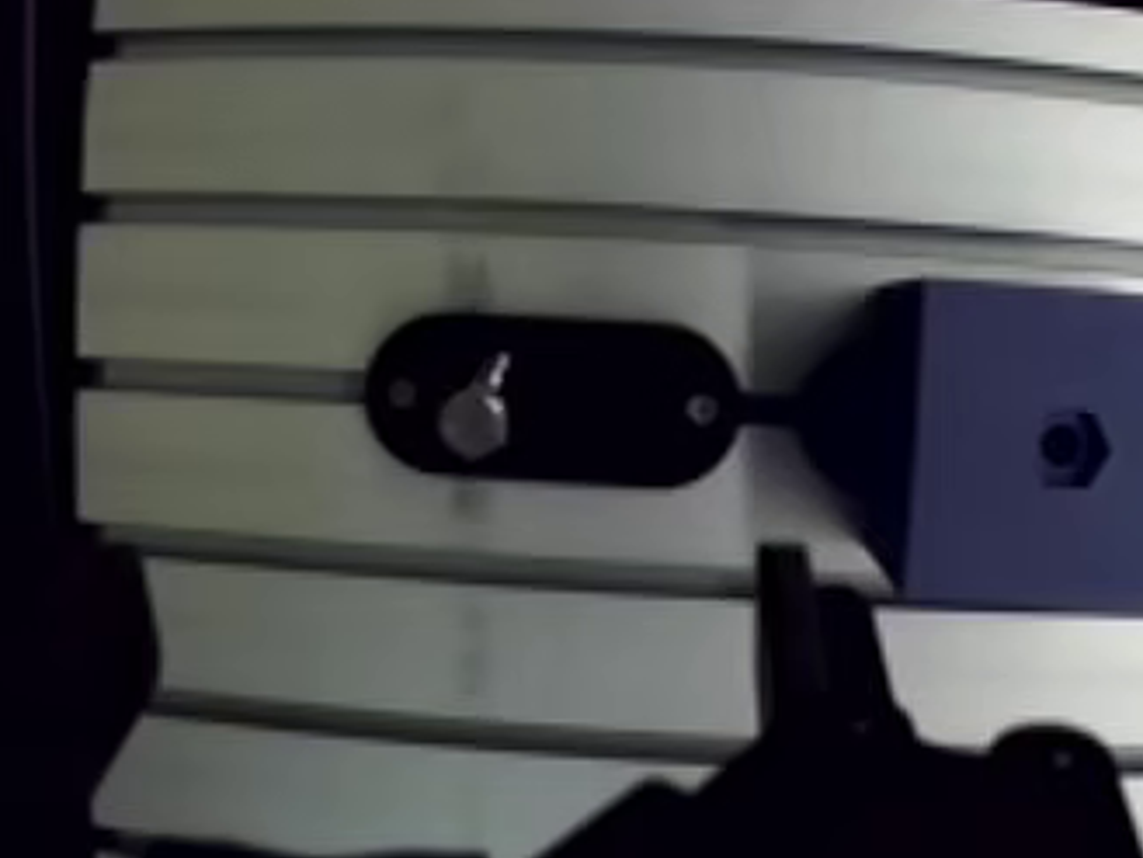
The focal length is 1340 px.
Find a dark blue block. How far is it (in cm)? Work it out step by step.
Pixel: (1009, 401)
Edge pixels: (994, 607), (1014, 288)
Size in the image = sqrt((1014 - 994)^2 + (607 - 288)^2) = 320 px
True size: about 7.4 cm
Distance = focal length * true size / size in the image = 1340 * 7.4 / 320 = 31.0 cm
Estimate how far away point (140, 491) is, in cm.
37.5
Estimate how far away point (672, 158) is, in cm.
36.6
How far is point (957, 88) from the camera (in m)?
0.364
